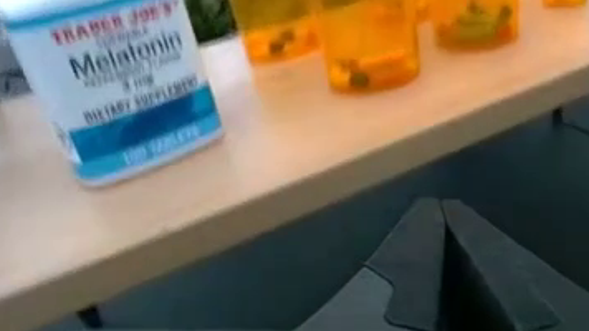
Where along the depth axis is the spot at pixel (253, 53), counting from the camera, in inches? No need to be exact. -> 10
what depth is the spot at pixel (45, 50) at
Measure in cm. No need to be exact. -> 16
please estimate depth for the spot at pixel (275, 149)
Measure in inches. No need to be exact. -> 7
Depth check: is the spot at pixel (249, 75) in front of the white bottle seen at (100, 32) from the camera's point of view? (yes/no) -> no
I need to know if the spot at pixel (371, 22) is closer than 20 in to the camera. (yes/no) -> yes
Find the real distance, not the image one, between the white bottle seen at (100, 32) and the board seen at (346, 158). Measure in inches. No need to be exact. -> 3
